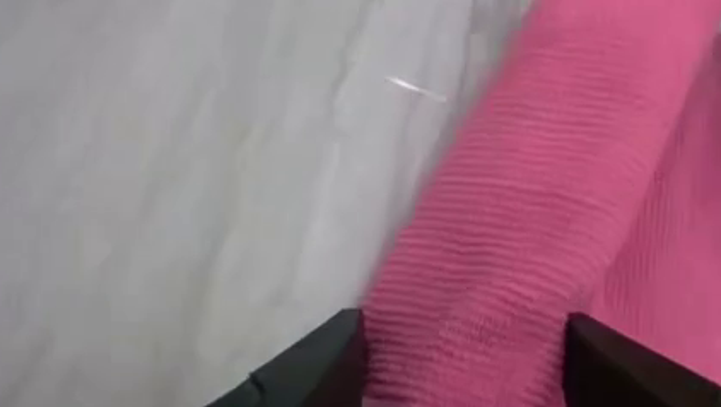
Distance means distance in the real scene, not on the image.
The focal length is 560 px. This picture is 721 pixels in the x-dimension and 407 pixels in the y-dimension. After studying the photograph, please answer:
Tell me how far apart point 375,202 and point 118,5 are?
0.077 m

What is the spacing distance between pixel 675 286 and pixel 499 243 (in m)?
0.060

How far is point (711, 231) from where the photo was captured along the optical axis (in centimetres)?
14.6

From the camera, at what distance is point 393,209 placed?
134mm

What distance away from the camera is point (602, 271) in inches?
4.38

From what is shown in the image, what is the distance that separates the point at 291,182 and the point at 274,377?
6.3 cm

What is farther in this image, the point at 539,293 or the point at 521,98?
the point at 521,98

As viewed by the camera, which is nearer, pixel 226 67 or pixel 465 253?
pixel 465 253

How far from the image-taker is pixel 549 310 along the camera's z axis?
0.342ft

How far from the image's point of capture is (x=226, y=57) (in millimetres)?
141

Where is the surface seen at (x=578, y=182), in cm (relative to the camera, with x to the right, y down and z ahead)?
(4.7, -0.5, 11.5)

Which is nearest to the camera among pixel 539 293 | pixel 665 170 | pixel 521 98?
pixel 539 293

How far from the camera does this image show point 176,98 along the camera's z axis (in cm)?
13.3

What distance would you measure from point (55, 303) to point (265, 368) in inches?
2.16

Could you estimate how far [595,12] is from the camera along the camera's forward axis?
5.21 inches

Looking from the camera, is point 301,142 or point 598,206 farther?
point 301,142

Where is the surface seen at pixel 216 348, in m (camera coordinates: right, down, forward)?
(-0.028, 0.029, 0.112)

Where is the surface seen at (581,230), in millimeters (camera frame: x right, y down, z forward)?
(46, 5, 111)

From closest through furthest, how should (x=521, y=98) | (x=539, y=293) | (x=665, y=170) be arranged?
(x=539, y=293) < (x=521, y=98) < (x=665, y=170)

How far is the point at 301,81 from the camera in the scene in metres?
0.143

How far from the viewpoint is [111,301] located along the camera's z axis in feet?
0.366

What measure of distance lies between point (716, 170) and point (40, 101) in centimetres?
17.6
